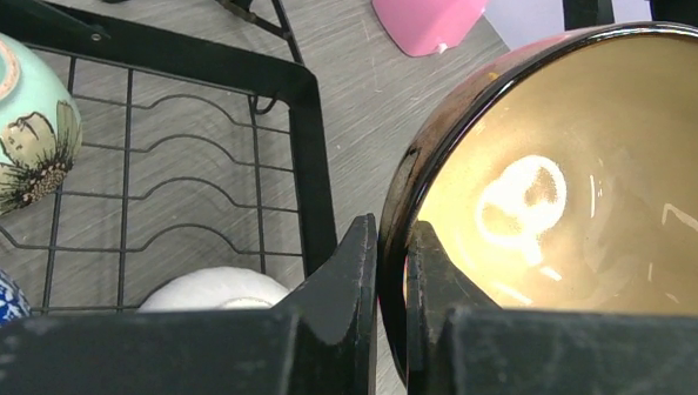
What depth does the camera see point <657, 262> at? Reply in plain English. Point <657, 262> sits about 165 mm away.
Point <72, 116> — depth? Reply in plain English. The depth is 307 mm.
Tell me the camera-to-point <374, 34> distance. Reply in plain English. Estimated at 569 mm.
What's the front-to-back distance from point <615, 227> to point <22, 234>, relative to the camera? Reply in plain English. The gap is 154 mm.
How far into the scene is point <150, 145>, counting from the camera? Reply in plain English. Maybe 384 mm.
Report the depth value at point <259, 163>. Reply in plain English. Point <259, 163> sits about 401 mm away.
